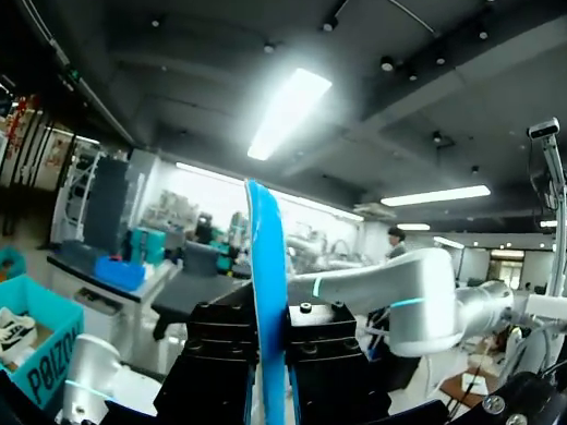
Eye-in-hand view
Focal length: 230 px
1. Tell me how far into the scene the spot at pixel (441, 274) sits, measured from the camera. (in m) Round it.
0.30 meters.
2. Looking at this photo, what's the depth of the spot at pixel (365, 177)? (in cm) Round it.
422 centimeters.
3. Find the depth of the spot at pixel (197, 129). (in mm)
4109 millimeters.
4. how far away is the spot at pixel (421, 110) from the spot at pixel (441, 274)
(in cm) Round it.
263 centimeters.
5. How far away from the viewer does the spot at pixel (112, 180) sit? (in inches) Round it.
55 inches.
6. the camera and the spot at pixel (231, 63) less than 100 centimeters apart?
No.
